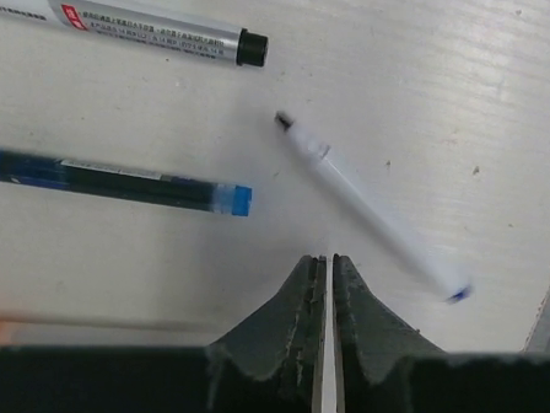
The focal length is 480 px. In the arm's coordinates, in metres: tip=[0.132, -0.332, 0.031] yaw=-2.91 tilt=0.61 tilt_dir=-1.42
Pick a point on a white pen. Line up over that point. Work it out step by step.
White pen: at (405, 241)
Going straight down, the gripper lands at: (326, 251)
Offset right in the picture ≈ 0.026 m
Offset up in the picture ≈ 0.003 m
Picture right, in the arm's axes = (cos(yaw), sin(yaw)) = (cos(-2.91), sin(-2.91)) = (-0.973, -0.230)
Picture up, in the arm's axes = (-sin(yaw), cos(yaw)) = (0.230, -0.973)
Move = offset right × picture right + offset up × picture up = 0.026 × (-0.973, -0.230) + 0.003 × (0.230, -0.973) = (-0.025, -0.009) m
Goal = tip + move = (0.132, -0.332) + (-0.025, -0.009) = (0.107, -0.341) m
Length of the move = √((-0.025)² + (-0.009)²) = 0.027 m
Lined up to begin with (within 0.02 m)? 0.027 ≥ 0.02, so no
